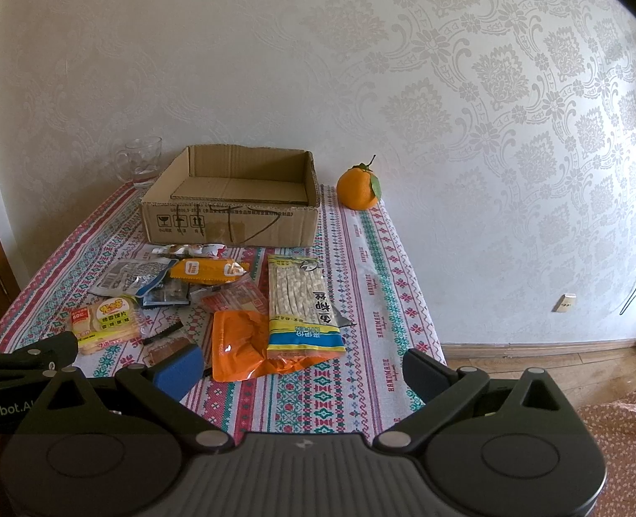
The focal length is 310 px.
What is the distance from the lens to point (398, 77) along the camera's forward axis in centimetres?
52.0

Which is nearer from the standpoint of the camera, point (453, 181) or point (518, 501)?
point (518, 501)

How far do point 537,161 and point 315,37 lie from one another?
594 mm

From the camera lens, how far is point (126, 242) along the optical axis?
40.7 cm

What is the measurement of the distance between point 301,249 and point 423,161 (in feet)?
1.206

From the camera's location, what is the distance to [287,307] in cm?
30.4

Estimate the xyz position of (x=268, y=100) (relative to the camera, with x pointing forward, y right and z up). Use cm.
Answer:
(54.3, -9.3, 31.2)

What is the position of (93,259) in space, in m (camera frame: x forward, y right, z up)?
(0.364, -0.327, 0.004)

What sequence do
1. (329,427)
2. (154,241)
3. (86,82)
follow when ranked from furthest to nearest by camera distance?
(86,82) → (154,241) → (329,427)

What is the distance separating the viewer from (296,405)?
0.250 m

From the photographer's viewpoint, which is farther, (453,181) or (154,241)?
(453,181)

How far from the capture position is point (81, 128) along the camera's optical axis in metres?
0.517

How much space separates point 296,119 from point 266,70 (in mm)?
119

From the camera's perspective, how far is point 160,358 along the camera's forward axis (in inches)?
10.11

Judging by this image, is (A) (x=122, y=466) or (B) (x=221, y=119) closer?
(A) (x=122, y=466)

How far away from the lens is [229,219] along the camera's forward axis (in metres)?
0.397

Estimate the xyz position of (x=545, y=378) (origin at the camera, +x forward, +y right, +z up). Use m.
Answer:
(0.070, 0.071, -0.035)

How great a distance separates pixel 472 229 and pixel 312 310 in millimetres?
593

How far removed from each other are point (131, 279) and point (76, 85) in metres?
0.556

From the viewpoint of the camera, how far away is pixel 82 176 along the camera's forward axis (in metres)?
0.586

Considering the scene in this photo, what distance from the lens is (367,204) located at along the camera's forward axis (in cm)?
57.1

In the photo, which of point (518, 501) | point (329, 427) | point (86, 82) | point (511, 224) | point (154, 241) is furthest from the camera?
point (511, 224)

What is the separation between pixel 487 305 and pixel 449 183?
1.514ft
